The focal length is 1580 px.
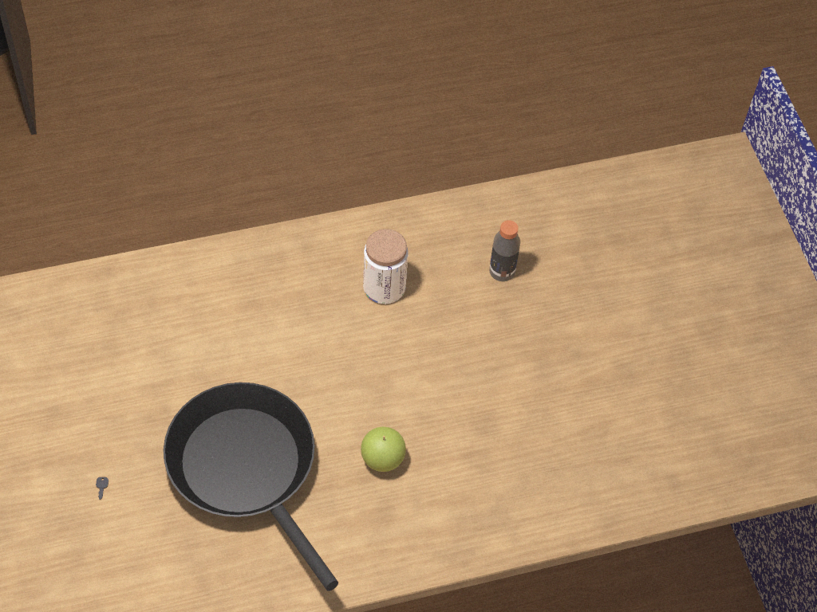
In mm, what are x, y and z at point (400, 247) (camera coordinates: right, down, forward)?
(-14, -98, 2635)

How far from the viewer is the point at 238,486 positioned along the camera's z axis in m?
2.530

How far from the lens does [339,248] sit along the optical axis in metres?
2.788

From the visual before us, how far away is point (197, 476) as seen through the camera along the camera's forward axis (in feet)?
8.319

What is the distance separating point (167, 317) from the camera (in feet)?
8.851

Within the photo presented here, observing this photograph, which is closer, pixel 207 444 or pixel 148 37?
pixel 207 444

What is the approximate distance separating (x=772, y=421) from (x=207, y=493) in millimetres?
940

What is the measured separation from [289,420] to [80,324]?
405mm

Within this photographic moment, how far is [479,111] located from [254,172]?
603 millimetres

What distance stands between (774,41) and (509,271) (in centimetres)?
181.9

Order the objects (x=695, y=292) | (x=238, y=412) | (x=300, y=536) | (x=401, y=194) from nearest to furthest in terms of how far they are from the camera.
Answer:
(x=300, y=536), (x=238, y=412), (x=695, y=292), (x=401, y=194)

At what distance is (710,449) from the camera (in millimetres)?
2604

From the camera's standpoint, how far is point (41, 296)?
2711 mm

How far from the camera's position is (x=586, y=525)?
252.2 cm

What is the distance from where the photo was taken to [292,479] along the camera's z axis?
2540mm

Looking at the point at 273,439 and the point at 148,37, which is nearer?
the point at 273,439

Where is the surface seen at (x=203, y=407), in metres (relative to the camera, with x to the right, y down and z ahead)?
(-0.335, 0.166, 2.580)
